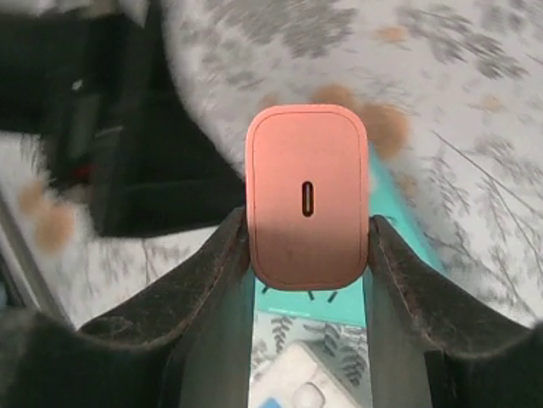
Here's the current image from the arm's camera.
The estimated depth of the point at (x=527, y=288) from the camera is 0.31 m.
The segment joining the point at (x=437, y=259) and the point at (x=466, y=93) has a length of 0.11 m.
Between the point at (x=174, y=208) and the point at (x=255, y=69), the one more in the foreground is the point at (x=174, y=208).
